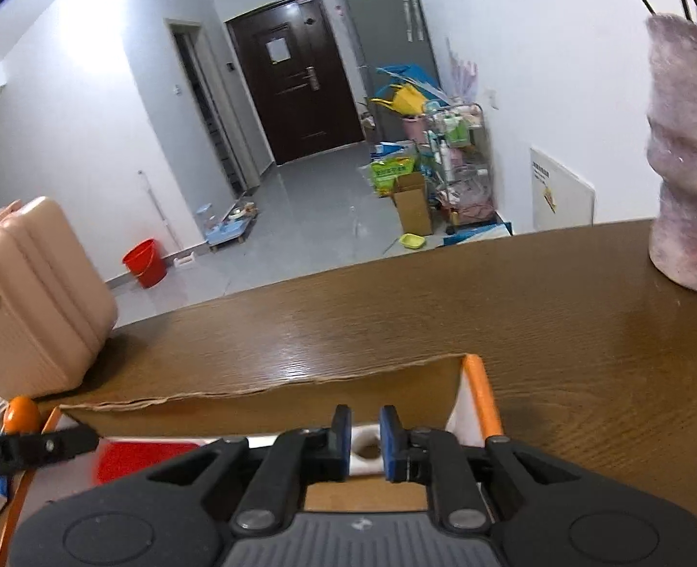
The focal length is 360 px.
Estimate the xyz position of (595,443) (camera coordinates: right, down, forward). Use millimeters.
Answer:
(143, 88, 156)

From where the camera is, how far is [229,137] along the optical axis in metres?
3.429

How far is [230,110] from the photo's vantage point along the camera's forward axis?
3461 mm

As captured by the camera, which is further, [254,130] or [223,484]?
[254,130]

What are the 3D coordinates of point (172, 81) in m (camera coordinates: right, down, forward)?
(-1.454, -1.726, 2.393)

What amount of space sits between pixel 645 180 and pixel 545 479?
2.458 feet

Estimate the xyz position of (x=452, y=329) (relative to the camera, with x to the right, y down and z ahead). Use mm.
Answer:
(80, 34, 269)

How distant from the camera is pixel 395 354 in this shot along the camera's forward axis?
10.39 inches

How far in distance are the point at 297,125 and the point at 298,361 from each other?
14.567ft

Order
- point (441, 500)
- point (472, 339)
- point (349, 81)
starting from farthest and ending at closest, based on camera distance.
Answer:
point (349, 81), point (472, 339), point (441, 500)

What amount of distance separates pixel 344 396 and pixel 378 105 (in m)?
2.645

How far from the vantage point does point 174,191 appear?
94.34 inches

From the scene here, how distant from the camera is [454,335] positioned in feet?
0.858

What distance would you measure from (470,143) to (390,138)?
3.861ft

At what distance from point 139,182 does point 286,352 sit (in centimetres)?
267.7

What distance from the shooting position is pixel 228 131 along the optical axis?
3417 mm

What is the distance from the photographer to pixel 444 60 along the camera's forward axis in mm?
1937

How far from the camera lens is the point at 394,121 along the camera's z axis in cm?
248.7

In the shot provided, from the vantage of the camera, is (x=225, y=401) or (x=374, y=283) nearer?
(x=225, y=401)

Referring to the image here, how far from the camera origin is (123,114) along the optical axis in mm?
2010

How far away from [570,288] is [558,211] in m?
0.860

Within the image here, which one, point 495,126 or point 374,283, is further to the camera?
point 495,126

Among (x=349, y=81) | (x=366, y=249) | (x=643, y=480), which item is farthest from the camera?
(x=349, y=81)
